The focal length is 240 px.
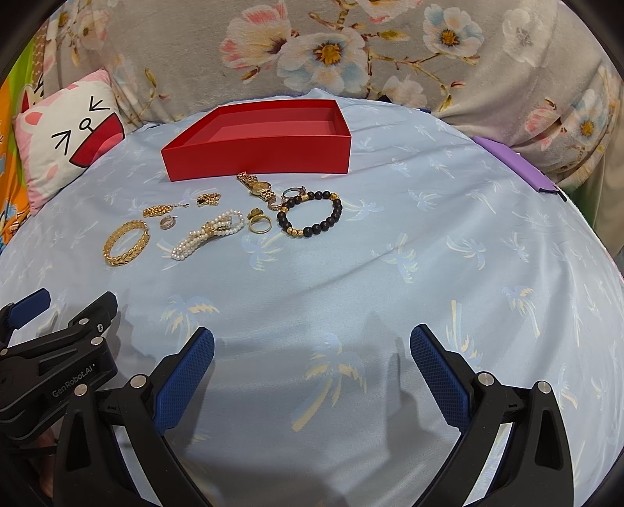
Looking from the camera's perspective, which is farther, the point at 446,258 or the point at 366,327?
the point at 446,258

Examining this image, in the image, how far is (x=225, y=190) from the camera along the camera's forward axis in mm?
253

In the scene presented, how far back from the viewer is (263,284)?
0.16 m

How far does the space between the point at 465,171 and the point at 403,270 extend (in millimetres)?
287

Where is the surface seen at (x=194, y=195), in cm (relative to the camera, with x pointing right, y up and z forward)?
(-13.7, 7.6, 24.7)

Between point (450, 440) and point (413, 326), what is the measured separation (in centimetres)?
7.7

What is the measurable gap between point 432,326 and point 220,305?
139 millimetres

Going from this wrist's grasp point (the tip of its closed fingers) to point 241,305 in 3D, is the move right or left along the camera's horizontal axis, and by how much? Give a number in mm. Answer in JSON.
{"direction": "left", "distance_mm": 48}

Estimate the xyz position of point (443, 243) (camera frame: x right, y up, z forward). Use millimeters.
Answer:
(115, 16, 193)

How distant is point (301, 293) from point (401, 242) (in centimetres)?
9.7

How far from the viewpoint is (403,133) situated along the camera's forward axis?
39.2cm

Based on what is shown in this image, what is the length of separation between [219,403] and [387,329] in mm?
106

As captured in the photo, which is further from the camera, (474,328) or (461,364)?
(474,328)

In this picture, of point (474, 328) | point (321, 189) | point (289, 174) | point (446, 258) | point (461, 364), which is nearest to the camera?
point (461, 364)

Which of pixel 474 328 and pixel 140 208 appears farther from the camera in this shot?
pixel 140 208

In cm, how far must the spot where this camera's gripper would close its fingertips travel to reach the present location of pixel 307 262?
6.0

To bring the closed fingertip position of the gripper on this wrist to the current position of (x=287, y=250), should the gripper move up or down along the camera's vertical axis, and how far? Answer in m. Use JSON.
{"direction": "up", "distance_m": 0.045}

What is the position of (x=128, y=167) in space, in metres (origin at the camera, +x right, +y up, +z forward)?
(-0.357, 0.184, 0.338)

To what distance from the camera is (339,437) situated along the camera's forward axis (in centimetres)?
9.6

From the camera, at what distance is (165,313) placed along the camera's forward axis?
5.58 inches

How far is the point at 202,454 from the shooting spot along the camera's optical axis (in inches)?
3.27

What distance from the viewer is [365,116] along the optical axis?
0.42 meters

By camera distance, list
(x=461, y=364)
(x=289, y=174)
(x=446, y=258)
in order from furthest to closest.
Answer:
(x=289, y=174) → (x=446, y=258) → (x=461, y=364)

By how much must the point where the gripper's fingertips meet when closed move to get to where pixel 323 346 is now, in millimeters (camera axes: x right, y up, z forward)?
(4, -11, 2)

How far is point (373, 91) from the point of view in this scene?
1.656 feet

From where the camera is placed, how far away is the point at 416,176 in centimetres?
28.7

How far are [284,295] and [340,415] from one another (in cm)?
8.3
